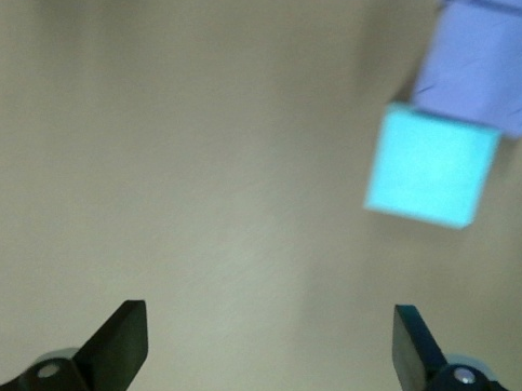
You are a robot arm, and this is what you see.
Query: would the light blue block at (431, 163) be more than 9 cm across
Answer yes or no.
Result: no
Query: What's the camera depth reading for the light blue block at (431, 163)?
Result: around 24.2 cm
